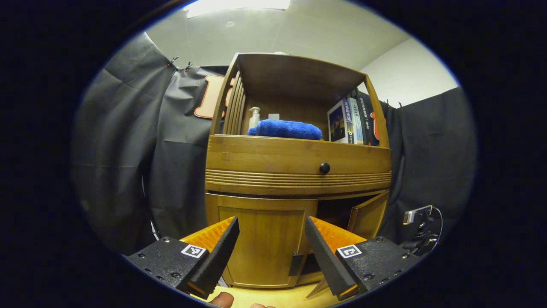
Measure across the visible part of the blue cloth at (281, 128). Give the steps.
True size ≈ 17.8 cm
Opposite edges: (256, 127), (321, 131)
Size in pixels = √((321 − 256)² + (131 − 127)²) = 65 px
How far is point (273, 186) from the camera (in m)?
0.294
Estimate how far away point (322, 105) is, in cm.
69.7
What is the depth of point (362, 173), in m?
0.311
